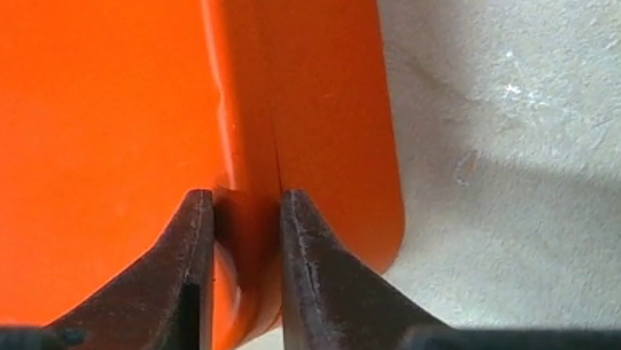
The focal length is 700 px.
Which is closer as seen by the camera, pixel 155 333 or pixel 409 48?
pixel 155 333

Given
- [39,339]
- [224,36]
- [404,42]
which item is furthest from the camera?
[404,42]

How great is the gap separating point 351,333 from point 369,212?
10.3 cm

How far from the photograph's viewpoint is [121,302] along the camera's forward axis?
0.085m

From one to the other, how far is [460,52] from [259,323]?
0.285 feet

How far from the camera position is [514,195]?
0.586 ft

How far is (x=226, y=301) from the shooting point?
14.1 cm

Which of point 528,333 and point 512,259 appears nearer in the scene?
point 528,333

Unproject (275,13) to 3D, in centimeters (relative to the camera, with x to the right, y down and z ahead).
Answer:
(-0.8, -3.5, 15.0)

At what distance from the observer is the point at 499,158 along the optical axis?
0.588 feet

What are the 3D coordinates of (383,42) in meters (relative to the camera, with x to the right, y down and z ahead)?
(0.020, -0.037, 0.193)

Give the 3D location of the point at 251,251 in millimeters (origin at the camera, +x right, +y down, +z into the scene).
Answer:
(-12, 15, 141)

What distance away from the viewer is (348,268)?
0.327 ft

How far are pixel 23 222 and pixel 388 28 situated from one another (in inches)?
4.48

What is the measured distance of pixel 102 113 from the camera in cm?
16.1

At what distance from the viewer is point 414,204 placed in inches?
7.65

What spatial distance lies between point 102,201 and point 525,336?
144mm

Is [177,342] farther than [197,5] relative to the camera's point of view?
No

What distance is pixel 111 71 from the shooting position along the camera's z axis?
157mm

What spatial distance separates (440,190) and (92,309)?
0.122 m

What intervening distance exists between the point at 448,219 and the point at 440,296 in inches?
0.84

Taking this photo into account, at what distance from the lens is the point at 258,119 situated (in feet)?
0.465

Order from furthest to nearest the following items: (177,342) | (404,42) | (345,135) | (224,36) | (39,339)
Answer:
(404,42) → (345,135) → (224,36) → (177,342) → (39,339)
